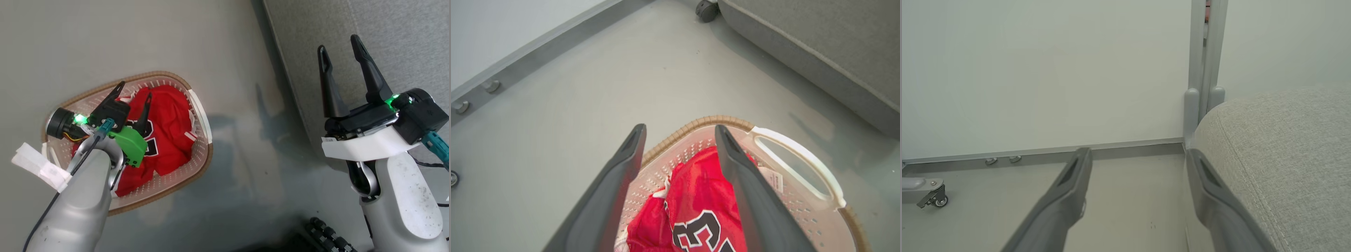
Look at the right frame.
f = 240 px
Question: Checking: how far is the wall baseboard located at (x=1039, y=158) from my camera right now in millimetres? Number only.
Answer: 793

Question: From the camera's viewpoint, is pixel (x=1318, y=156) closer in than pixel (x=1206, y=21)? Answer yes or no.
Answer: yes

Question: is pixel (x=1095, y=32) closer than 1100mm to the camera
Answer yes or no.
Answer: yes

